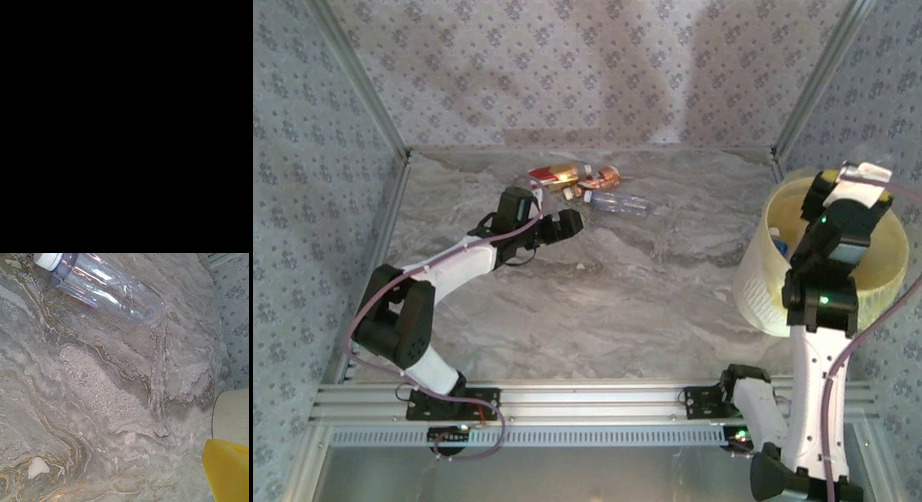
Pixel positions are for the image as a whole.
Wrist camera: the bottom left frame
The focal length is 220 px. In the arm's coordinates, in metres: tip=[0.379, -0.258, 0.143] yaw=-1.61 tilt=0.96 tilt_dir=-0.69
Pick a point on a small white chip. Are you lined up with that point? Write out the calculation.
Small white chip: at (37, 467)
Going straight down, the gripper lands at: (2, 440)
Offset right in the picture: about 0.035 m
Offset up in the picture: about -0.026 m
Picture right, in the arm's axes = (cos(yaw), sin(yaw)) = (cos(-1.61), sin(-1.61)) = (-0.039, -0.999)
Picture up, in the arm's axes = (-sin(yaw), cos(yaw)) = (0.999, -0.039)
Move = offset right * picture right + offset up * picture up = 0.035 * (-0.039, -0.999) + (-0.026) * (0.999, -0.039) = (-0.027, -0.034) m
New position = tip + move = (0.379, -0.258) + (-0.027, -0.034) = (0.352, -0.292) m
Distance to move = sqrt((-0.027)^2 + (-0.034)^2) = 0.043 m
Lined up (within 0.02 m)? 0.043 >= 0.02, so no
